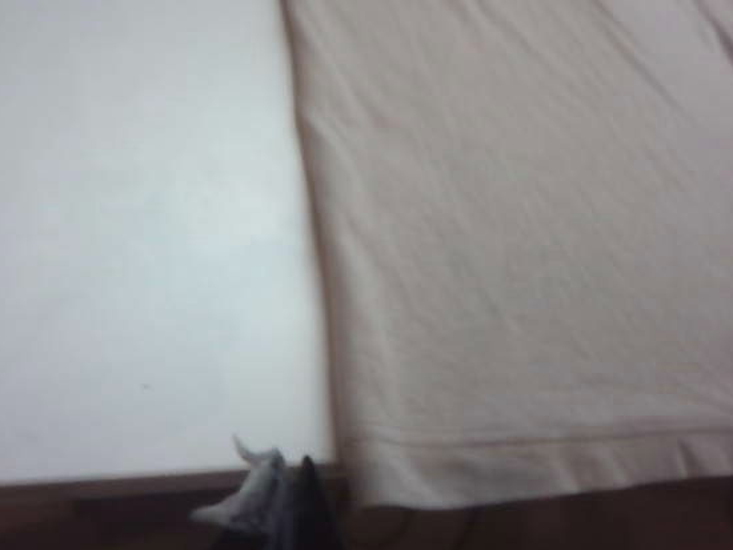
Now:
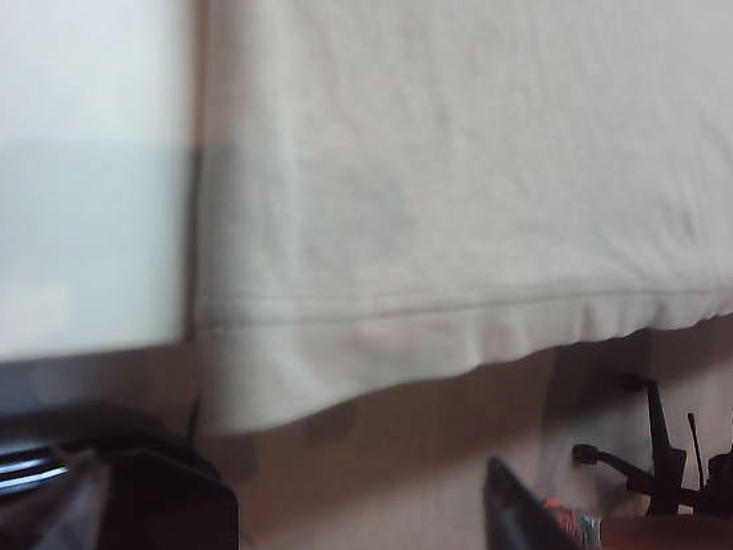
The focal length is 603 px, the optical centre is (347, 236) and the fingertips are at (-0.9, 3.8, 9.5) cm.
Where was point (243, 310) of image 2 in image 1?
[364, 430]
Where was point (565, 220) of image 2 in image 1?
[634, 373]
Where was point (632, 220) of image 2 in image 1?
[716, 369]
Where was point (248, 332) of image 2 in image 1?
[369, 444]
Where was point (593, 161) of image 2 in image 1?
[651, 326]
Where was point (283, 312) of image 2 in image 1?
[393, 436]
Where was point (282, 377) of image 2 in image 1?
[398, 476]
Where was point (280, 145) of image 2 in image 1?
[376, 337]
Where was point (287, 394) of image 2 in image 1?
[404, 489]
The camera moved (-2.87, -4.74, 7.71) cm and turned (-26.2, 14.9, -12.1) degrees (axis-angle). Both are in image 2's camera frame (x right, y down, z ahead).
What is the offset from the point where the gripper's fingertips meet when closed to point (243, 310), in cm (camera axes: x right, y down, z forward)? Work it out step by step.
In image 1: (364, 430)
Lens distortion: small
With the camera's turn undone = (364, 430) rotated by (26.2, -14.9, 12.1) degrees = (193, 132)
Disparity in y = 132 − 310 = -178 px
Pixels from centre = 132 − 236 = -104 px
Depth = (focal length × move down − pixels from centre × move ahead) ÷ disparity = (603 × (-4.74) − (-104) × 7.71) ÷ (-178) = (-2858.22 − (-801.84)) ÷ (-178) = -2056.38 ÷ (-178) = 11.6 cm
Right of the camera = (x − centre x) × depth ÷ focal length = (243 − 347) × 11.6 ÷ 603 = -2.0 cm
Down from the camera = (y − centre y) × depth ÷ focal length = (310 − 236) × 11.6 ÷ 603 = 1.4 cm
Offset = (right, down, depth) − fingertips = (-2.0, 1.4, 11.6) − (-0.9, 3.8, 9.5) = (-1.1, -2.4, 2.1) cm
Between the fingers? no
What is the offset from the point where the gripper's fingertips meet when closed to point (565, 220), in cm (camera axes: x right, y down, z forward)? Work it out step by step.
In image 1: (634, 373)
Lens distortion: small
With the camera's turn undone = (634, 373) rotated by (26.2, -14.9, 12.1) degrees = (453, 130)
Disparity in x = 453 − 565 = -112 px
Pixels from centre = 453 − 347 = 106 px
Depth = (focal length × move right − pixels from centre × move ahead) ÷ disparity = (603 × (-2.87) − 106 × 7.71) ÷ (-112) = (-1730.61 − 817.26) ÷ (-112) = -2547.87 ÷ (-112) = 22.7 cm
Right of the camera = (x − centre x) × depth ÷ focal length = (565 − 347) × 22.7 ÷ 603 = 8.2 cm
Down from the camera = (y − centre y) × depth ÷ focal length = (220 − 236) × 22.7 ÷ 603 = -0.6 cm
Offset = (right, down, depth) − fingertips = (8.2, -0.6, 22.7) − (-0.9, 3.8, 9.5) = (9.1, -4.4, 13.2) cm
Between the fingers? no
